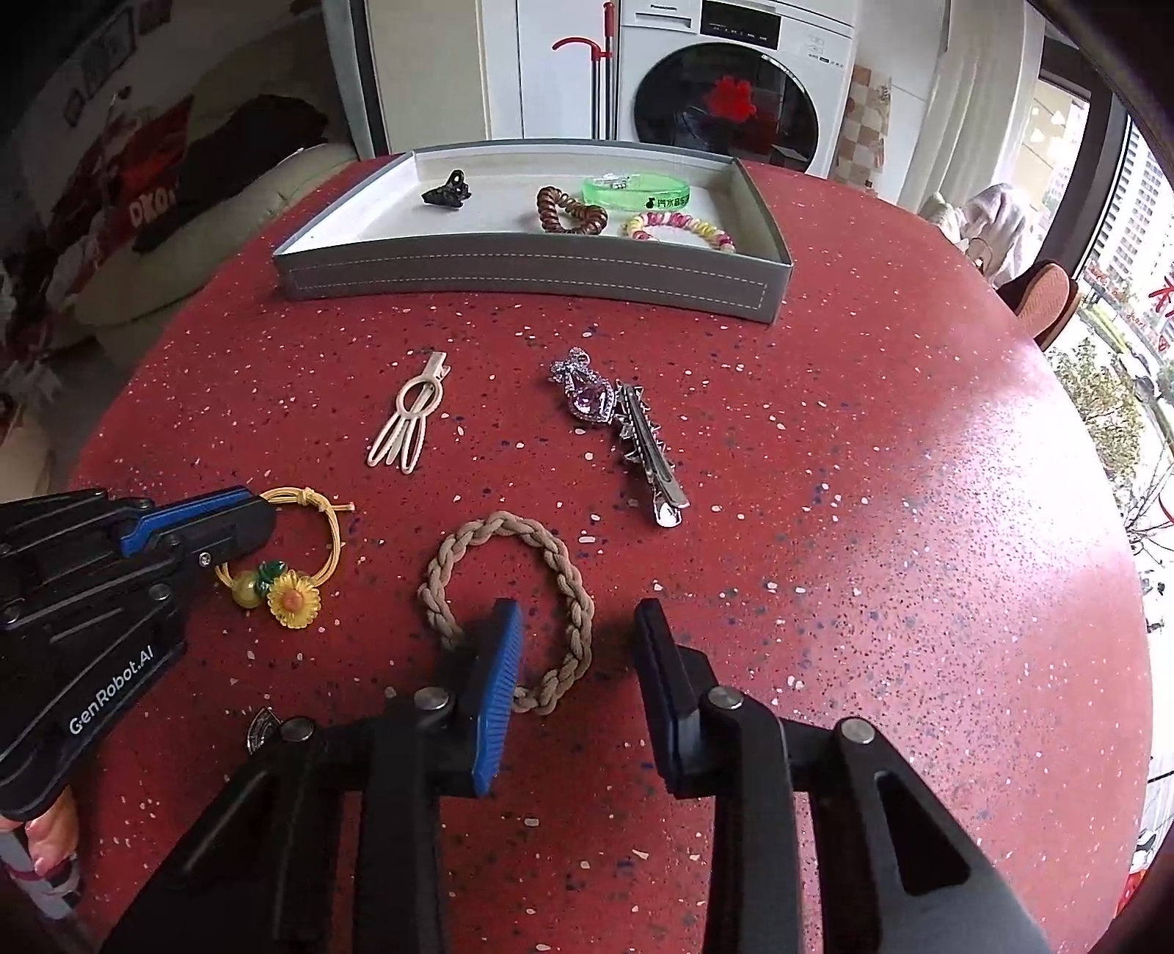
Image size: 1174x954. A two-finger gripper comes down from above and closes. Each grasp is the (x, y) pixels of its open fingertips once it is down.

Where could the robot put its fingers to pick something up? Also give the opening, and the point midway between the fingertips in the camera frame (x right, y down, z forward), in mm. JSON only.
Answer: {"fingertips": [[605, 498], [704, 468]], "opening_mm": 37, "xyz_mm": [28, -6, 152]}

